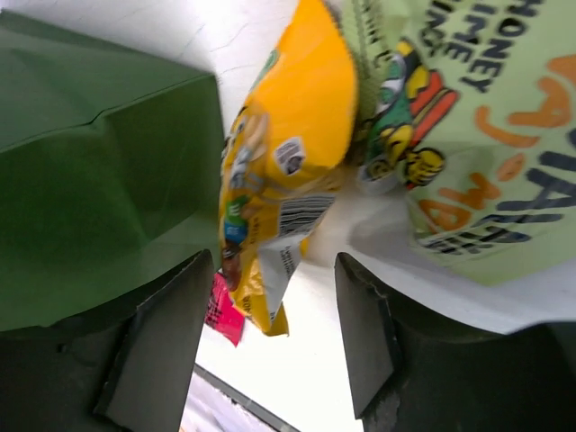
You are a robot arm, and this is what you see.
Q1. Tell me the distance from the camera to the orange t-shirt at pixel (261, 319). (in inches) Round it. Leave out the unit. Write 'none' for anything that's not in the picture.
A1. none

